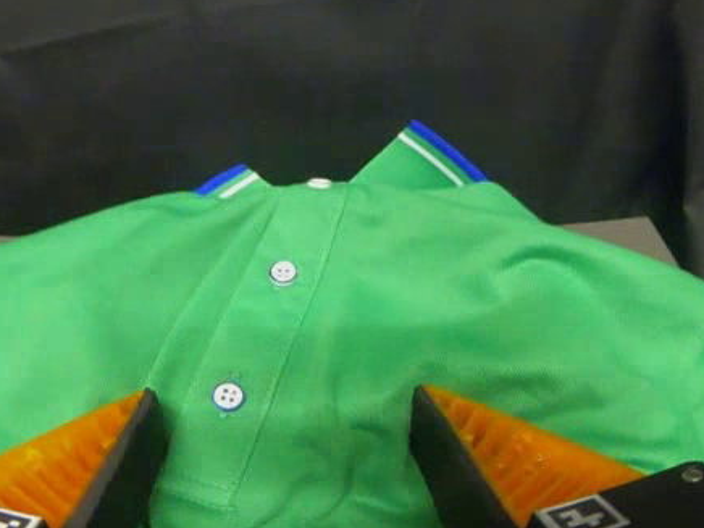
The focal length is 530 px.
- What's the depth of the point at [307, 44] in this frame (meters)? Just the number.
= 0.640
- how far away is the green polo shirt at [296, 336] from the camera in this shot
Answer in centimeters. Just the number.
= 16.8
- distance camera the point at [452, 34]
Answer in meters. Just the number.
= 0.644
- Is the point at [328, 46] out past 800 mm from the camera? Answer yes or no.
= No.
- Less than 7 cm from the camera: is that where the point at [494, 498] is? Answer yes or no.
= No.
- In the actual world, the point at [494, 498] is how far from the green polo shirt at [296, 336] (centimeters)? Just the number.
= 8.8
